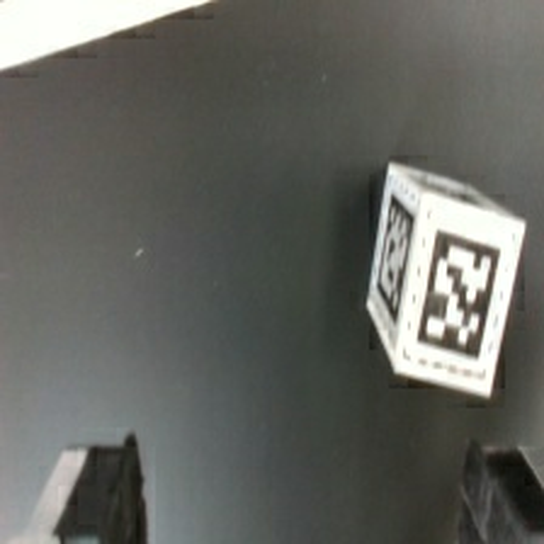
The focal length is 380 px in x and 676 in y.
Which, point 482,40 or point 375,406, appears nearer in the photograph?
point 482,40

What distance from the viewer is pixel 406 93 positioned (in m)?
0.131

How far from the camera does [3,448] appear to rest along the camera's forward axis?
144 millimetres

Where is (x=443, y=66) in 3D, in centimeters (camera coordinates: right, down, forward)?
(5.7, -3.8, 13.0)

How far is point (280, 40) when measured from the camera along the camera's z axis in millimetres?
126

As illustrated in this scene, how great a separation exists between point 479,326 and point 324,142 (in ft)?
0.191

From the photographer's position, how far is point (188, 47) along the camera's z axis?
0.125 m

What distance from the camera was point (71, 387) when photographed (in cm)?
14.1

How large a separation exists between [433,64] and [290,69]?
0.049 m

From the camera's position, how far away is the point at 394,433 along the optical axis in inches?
6.00

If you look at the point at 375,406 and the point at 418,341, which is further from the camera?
the point at 375,406

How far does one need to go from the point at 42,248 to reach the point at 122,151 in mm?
34

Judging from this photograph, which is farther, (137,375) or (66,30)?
(137,375)

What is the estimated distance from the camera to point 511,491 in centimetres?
7.2

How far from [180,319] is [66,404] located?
0.046 metres

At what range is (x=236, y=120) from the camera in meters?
0.129

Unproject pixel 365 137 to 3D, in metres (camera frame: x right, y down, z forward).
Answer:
(0.031, -0.025, 0.133)

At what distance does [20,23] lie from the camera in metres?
0.120

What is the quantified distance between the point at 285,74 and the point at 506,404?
0.114m

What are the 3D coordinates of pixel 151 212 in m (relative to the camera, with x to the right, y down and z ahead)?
(-0.043, -0.011, 0.133)

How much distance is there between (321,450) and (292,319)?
3.4cm
